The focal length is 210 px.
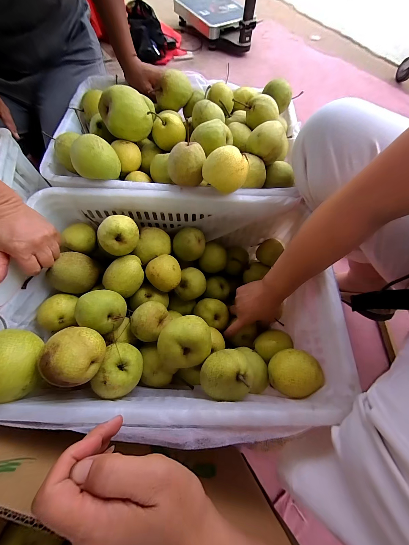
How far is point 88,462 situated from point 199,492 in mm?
82

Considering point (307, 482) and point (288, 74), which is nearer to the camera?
point (307, 482)

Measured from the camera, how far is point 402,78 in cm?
112.6

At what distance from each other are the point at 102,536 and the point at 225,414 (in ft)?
0.534

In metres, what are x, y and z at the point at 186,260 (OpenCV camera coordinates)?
(-0.040, -0.026, 0.464)

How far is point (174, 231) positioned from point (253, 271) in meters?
0.200

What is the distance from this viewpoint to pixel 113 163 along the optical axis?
1.265 feet

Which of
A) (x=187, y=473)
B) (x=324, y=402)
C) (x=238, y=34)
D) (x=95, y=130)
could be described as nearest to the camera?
(x=187, y=473)

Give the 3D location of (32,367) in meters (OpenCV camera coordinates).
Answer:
(-0.221, 0.122, 0.272)

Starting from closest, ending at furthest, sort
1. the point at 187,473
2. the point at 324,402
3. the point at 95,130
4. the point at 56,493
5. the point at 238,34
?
the point at 56,493
the point at 187,473
the point at 324,402
the point at 95,130
the point at 238,34

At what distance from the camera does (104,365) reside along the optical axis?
29.4cm

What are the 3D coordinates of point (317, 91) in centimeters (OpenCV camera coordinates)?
(56.1, -90.4, 105.5)

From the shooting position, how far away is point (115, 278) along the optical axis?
0.375 m

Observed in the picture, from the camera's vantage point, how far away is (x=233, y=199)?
39.8 centimetres

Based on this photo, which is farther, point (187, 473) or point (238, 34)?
point (238, 34)

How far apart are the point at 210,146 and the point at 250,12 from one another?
1301mm

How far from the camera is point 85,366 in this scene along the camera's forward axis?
10.13 inches

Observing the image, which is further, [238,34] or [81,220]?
[238,34]

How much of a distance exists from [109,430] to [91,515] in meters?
0.061

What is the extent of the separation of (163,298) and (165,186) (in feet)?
0.708

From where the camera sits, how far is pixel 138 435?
0.791 feet

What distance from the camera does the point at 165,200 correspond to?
0.398 m

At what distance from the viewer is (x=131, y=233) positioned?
14.69 inches
